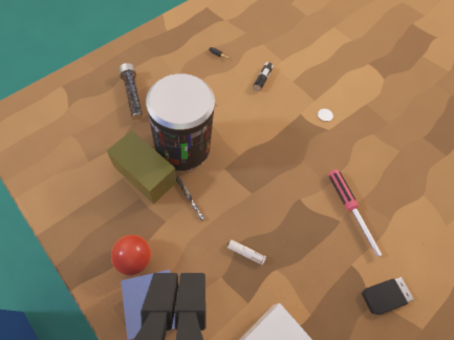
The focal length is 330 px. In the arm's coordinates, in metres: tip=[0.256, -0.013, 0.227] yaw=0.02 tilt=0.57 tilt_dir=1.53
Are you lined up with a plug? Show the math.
Plug: at (387, 296)
Where the gripper would land: (186, 310)
Error right in the image ~ 0.218 m
Error up in the image ~ 0.015 m
Image right, in the arm's axes = (cos(yaw), sin(yaw)) = (cos(0.02), sin(0.02)) = (1.000, 0.020)
Image up, in the arm's axes = (-sin(yaw), cos(yaw)) = (-0.020, 1.000)
Move = error right * image right + error up * image up = 0.218 * (1.000, 0.020) + 0.015 * (-0.020, 1.000) = (0.218, 0.019) m
Goal = tip + move = (0.256, -0.013) + (0.218, 0.019) = (0.474, 0.006) m
Distance to move = sqrt(0.218**2 + 0.019**2) = 0.219 m
Lined up (within 0.02 m)? 0.219 >= 0.02, so no
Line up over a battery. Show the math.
Battery: at (246, 252)
Where the gripper would land: (186, 310)
Error right in the image ~ 0.068 m
Error up in the image ~ 0.061 m
Image right, in the arm's axes = (cos(yaw), sin(yaw)) = (cos(0.02), sin(0.02)) = (1.000, 0.020)
Image up, in the arm's axes = (-sin(yaw), cos(yaw)) = (-0.020, 1.000)
Move = error right * image right + error up * image up = 0.068 * (1.000, 0.020) + 0.061 * (-0.020, 1.000) = (0.067, 0.062) m
Goal = tip + move = (0.256, -0.013) + (0.067, 0.062) = (0.323, 0.049) m
Distance to move = sqrt(0.067**2 + 0.062**2) = 0.091 m
Lined up before moving (within 0.02 m)? 0.091 >= 0.02, so no
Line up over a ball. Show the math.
Ball: at (130, 255)
Where the gripper would land: (186, 310)
Error right in the image ~ -0.058 m
Error up in the image ~ 0.050 m
Image right, in the arm's axes = (cos(yaw), sin(yaw)) = (cos(0.02), sin(0.02)) = (1.000, 0.020)
Image up, in the arm's axes = (-sin(yaw), cos(yaw)) = (-0.020, 1.000)
Move = error right * image right + error up * image up = -0.058 * (1.000, 0.020) + 0.050 * (-0.020, 1.000) = (-0.059, 0.049) m
Goal = tip + move = (0.256, -0.013) + (-0.059, 0.049) = (0.197, 0.036) m
Distance to move = sqrt((-0.059)**2 + 0.049**2) = 0.077 m
Lined up before moving (within 0.02 m)? 0.077 >= 0.02, so no
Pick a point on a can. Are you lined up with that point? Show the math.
Can: at (181, 120)
Where the gripper would land: (186, 310)
Error right in the image ~ -0.006 m
Error up in the image ~ 0.173 m
Image right, in the arm's axes = (cos(yaw), sin(yaw)) = (cos(0.02), sin(0.02)) = (1.000, 0.020)
Image up, in the arm's axes = (-sin(yaw), cos(yaw)) = (-0.020, 1.000)
Move = error right * image right + error up * image up = -0.006 * (1.000, 0.020) + 0.173 * (-0.020, 1.000) = (-0.009, 0.173) m
Goal = tip + move = (0.256, -0.013) + (-0.009, 0.173) = (0.247, 0.160) m
Distance to move = sqrt((-0.009)**2 + 0.173**2) = 0.173 m
Lined up (within 0.02 m)? 0.173 >= 0.02, so no
